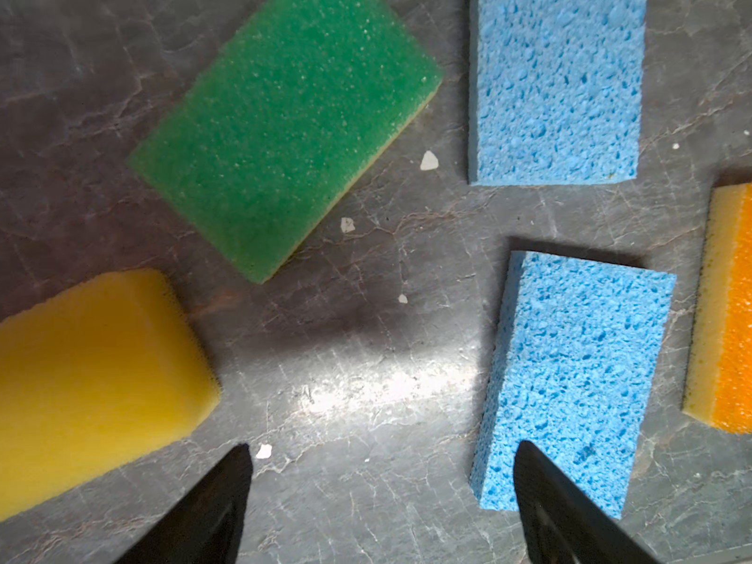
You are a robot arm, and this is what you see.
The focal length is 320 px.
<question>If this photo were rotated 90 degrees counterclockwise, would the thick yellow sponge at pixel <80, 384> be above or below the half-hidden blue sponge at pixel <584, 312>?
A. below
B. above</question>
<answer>A</answer>
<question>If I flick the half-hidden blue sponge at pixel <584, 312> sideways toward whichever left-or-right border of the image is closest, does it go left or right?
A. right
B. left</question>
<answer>A</answer>
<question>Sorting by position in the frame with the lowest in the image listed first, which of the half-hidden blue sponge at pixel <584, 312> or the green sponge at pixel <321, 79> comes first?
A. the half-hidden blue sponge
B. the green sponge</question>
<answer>A</answer>
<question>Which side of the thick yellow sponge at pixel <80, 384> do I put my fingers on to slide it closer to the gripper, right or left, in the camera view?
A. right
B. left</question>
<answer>B</answer>
